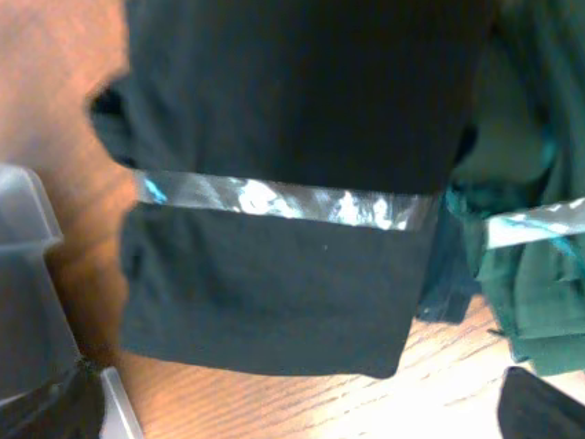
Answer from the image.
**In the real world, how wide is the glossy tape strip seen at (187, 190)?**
1.2 cm

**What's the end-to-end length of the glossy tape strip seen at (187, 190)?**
10.7 cm

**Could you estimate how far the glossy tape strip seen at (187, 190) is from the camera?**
16.3 cm

